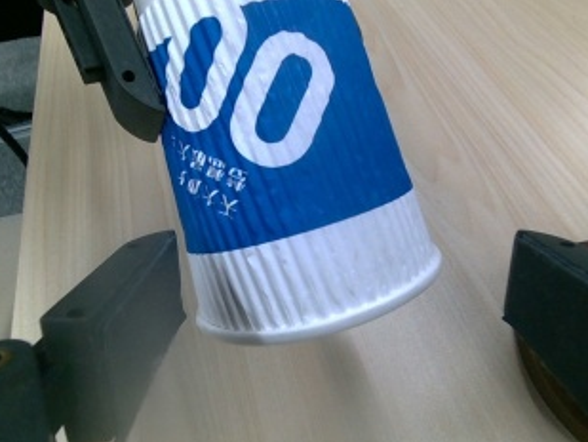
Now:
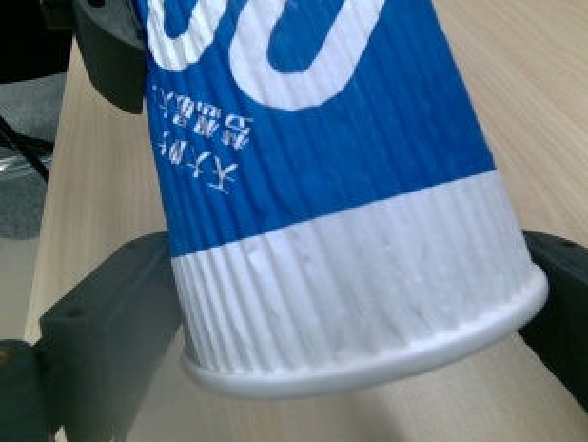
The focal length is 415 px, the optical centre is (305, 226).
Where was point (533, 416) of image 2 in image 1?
[465, 375]
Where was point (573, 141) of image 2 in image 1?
[519, 134]
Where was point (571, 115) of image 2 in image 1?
[520, 108]
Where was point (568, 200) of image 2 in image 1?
[509, 189]
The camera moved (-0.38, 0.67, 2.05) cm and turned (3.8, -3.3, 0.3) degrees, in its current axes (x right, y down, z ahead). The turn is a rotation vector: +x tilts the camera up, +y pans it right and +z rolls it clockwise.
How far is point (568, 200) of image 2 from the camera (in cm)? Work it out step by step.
In image 1: (509, 189)
Lens distortion: small
Without the rotation = (509, 189) rotated by (-3.8, 3.3, -0.3) degrees = (539, 215)
Shift in x = 539 - 568 = -29 px
Pixels from centre = 539 - 305 = 234 px
Depth = (focal length × move right - pixels from centre × move ahead) / shift = (415 × (-0.38) - 234 × 2.05) / (-29) = (-157.7 - 479.7) / (-29) = -637.4 / (-29) = 22.0 cm
